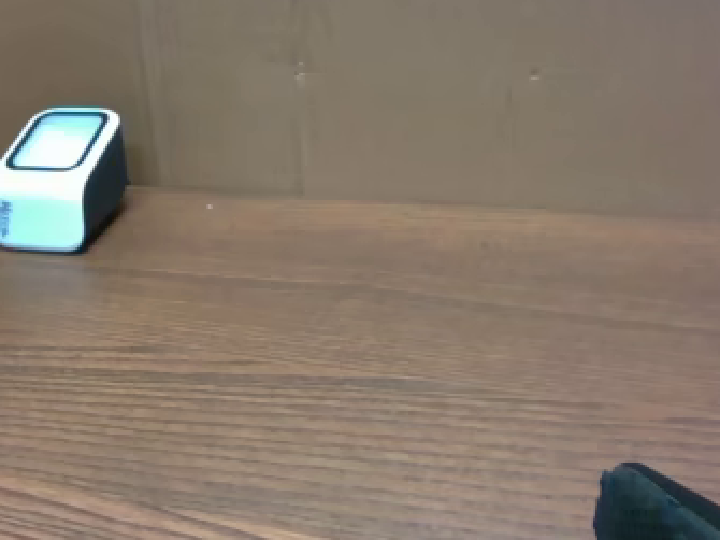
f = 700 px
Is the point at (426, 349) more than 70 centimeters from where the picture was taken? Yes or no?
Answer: No
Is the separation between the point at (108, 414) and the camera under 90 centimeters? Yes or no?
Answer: Yes
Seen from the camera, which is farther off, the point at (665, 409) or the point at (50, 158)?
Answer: The point at (50, 158), it's more distant.
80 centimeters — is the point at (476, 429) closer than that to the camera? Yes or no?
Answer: Yes
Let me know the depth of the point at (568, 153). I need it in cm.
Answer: 59.5 centimeters or so.
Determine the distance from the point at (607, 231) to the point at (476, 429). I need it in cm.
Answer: Best guess: 27.1 centimeters.
